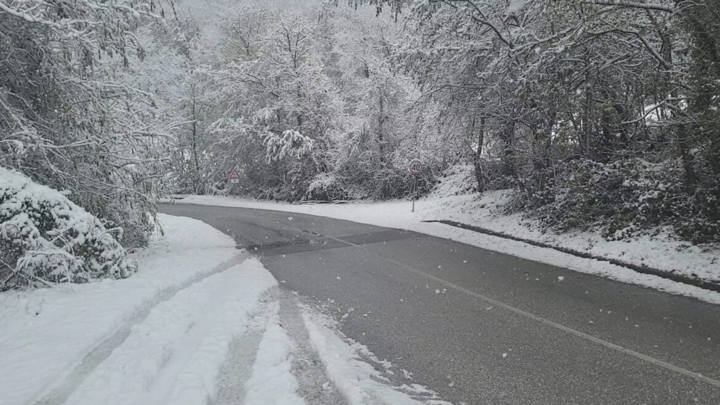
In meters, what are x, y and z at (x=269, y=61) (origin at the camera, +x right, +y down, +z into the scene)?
(-6.21, -9.65, 29.02)

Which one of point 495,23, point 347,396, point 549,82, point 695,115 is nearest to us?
point 347,396

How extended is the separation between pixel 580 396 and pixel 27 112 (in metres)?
9.28

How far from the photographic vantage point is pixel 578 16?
8281mm

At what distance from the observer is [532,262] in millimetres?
9062

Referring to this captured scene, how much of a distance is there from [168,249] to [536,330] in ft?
29.6

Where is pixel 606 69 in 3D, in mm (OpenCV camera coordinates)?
(5748, -3107, 9898)

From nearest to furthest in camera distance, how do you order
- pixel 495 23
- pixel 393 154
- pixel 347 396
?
pixel 347 396 → pixel 495 23 → pixel 393 154

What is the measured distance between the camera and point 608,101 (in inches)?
378

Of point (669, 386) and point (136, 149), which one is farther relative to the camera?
point (136, 149)

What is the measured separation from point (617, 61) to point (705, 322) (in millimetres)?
6387

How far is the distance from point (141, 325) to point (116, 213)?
4714 mm

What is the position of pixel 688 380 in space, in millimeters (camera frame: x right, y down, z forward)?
(2966, 1609, 3834)

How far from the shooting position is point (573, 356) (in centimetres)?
441

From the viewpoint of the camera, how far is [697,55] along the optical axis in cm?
700

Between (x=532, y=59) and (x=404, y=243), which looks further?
(x=404, y=243)

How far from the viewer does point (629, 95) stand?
1035 centimetres

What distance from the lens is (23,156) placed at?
6688 millimetres

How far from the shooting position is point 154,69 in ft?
117

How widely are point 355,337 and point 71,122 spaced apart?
6833 mm

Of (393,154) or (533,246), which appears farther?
(393,154)

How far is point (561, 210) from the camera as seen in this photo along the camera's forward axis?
11.5 metres

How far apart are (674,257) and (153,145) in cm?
1107
